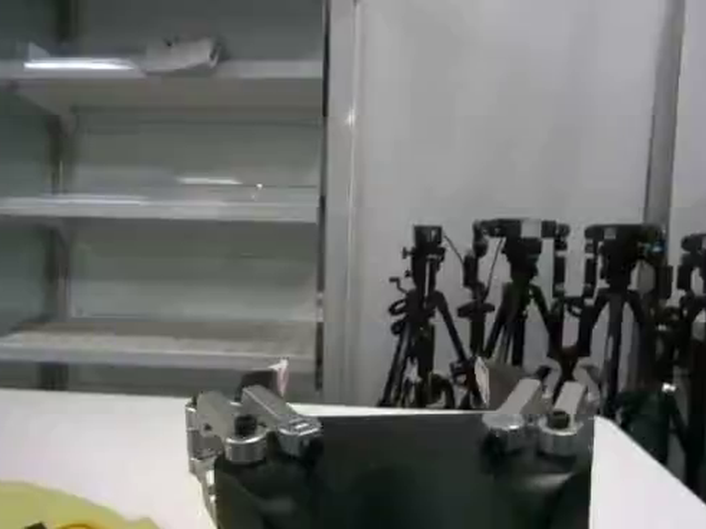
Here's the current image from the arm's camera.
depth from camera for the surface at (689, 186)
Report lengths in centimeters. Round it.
About 160 centimeters from the camera.
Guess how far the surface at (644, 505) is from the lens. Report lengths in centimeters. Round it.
Estimated at 43 centimeters.
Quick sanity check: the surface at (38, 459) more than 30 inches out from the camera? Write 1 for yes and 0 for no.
0
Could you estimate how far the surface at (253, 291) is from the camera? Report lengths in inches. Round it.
60 inches, roughly.
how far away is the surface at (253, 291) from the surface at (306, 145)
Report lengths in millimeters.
The distance is about 496 millimeters.
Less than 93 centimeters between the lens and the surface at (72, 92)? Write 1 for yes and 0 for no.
0
